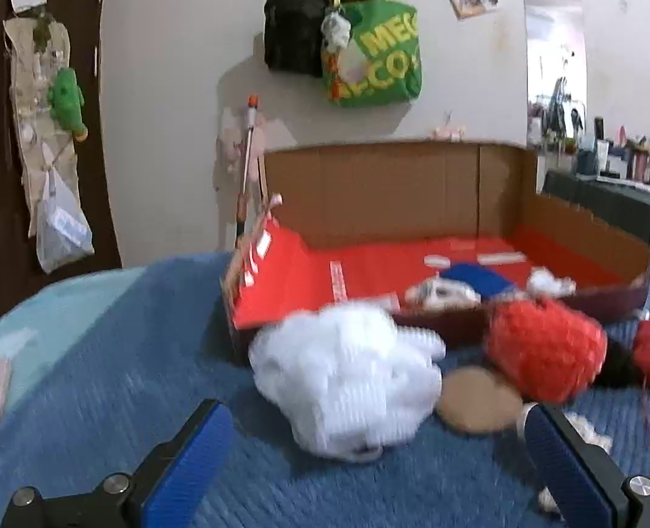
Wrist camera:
Is the point at (188, 163) less than 340 cm out from the lens? True or false?
Answer:
true
Find which of the point at (323, 39) and the point at (287, 452) lies farther from the camera.
Answer:
the point at (323, 39)
Where along the depth axis is the point at (146, 219), counting from the camera?
Answer:
148.1 cm
What distance separates the point at (460, 282) from the camera?
Answer:
34.6 cm
For the point at (138, 160) and the point at (63, 337), whose distance to the camera is larger?
Answer:
the point at (138, 160)
how far is it the point at (63, 337) to the point at (146, 219)
Answer:
126.3 cm
